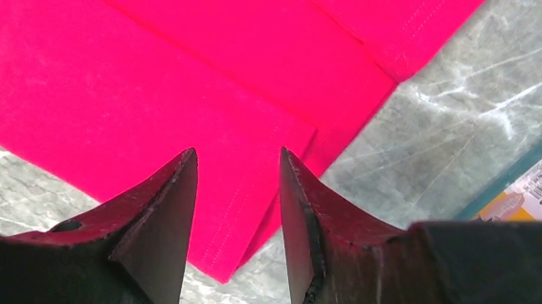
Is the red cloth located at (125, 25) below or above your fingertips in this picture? Above.
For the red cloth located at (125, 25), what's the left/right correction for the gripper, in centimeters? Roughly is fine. 7 cm to the left.
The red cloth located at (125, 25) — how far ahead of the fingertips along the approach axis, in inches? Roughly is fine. 4 in.
